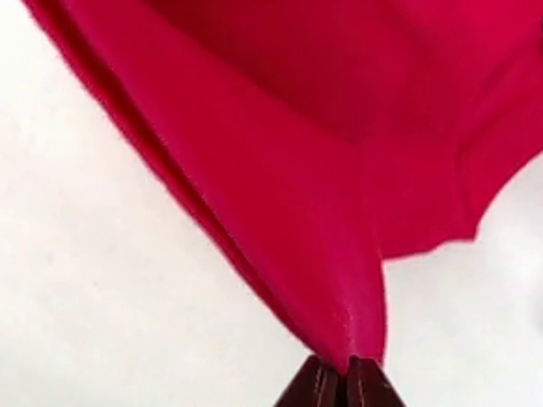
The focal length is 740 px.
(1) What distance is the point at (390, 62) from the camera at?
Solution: 29.0 centimeters.
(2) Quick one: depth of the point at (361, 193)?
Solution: 30.9 centimeters.
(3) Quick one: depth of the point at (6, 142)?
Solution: 30.3 centimeters.
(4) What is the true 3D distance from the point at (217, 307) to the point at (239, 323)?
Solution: 1.5 centimeters.
